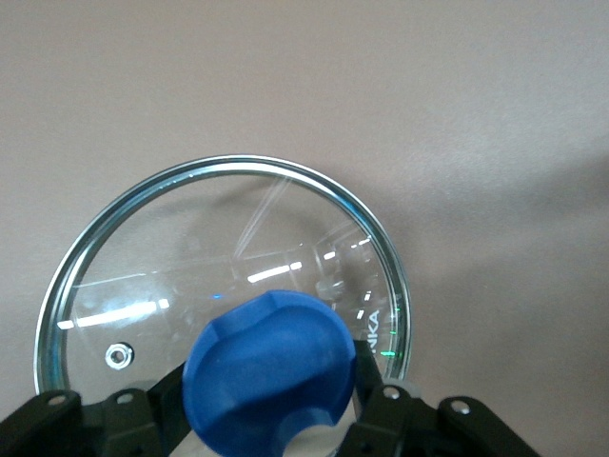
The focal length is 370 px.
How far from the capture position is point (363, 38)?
237mm

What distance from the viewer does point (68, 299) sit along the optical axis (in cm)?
17.5

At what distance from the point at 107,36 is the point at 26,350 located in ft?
0.667

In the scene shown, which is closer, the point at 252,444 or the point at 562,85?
the point at 252,444

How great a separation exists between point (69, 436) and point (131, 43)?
0.227 m

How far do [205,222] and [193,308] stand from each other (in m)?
0.053

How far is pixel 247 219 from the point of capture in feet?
0.745

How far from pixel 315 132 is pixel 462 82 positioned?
0.102 metres

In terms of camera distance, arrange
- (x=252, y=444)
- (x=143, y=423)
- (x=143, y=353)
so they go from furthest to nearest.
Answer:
(x=143, y=353)
(x=252, y=444)
(x=143, y=423)

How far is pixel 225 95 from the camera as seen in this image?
0.766 ft

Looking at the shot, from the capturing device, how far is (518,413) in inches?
9.23

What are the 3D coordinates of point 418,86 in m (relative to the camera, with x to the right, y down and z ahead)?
(0.071, -0.095, 0.237)

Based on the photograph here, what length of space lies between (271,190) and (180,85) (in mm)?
90

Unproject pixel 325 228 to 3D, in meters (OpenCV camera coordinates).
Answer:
(0.011, -0.003, 0.226)

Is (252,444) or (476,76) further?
(476,76)

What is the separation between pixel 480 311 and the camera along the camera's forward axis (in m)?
0.235

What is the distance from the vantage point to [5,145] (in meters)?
0.229

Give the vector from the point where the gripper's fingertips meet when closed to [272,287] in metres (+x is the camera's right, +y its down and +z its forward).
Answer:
(-0.011, -0.029, 0.063)

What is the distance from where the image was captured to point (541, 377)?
0.235 m

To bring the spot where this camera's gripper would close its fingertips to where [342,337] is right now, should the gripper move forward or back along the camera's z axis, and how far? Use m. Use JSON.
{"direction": "back", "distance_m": 0.034}

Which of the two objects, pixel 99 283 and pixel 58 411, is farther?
pixel 99 283

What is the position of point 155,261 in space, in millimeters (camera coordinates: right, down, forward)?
(-91, 17, 221)

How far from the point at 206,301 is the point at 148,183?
0.082 m

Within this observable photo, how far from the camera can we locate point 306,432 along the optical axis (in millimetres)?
199

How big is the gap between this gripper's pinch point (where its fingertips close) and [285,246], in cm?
8.3

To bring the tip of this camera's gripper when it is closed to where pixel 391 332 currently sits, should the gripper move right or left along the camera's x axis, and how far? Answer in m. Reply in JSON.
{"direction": "right", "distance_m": 0.056}

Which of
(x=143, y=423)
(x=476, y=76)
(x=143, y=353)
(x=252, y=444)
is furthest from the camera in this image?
(x=476, y=76)
